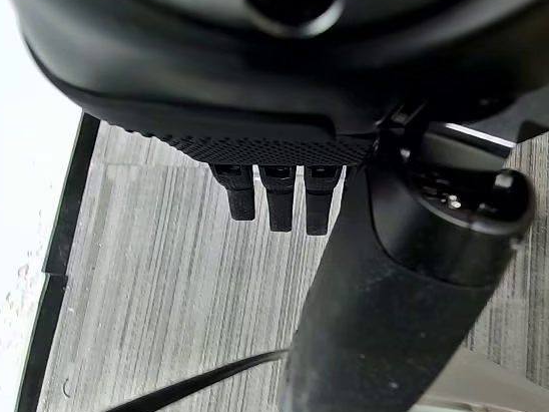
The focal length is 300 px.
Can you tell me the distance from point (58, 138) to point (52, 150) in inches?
1.13

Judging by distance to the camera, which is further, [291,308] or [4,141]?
[4,141]

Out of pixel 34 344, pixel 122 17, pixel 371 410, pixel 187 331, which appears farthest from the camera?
pixel 34 344

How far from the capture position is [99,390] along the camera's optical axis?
61.5 cm

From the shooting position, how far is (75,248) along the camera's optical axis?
699 millimetres

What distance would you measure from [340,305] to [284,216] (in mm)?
83

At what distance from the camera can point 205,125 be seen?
0.068 metres

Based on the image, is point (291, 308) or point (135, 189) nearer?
point (291, 308)

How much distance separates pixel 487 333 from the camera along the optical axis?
16.67 inches

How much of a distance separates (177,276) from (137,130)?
590mm

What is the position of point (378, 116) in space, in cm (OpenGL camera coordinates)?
(2.2, 1.9, -6.3)

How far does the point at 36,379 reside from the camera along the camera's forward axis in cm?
65.2

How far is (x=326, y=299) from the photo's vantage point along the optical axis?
8.3 centimetres

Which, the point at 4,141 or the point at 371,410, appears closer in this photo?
the point at 371,410

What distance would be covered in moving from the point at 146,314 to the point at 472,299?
0.663 metres

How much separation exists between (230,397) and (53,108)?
666 mm

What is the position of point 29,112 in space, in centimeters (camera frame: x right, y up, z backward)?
(-46.5, 17.7, -64.3)

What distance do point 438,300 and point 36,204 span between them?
78.2 cm

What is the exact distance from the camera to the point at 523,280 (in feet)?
1.402

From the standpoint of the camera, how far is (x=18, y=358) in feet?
2.081

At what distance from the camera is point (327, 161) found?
0.084 m

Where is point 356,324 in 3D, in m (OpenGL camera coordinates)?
(0.021, -0.031, -0.076)

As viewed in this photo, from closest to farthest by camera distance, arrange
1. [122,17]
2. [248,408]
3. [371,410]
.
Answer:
1. [122,17]
2. [371,410]
3. [248,408]
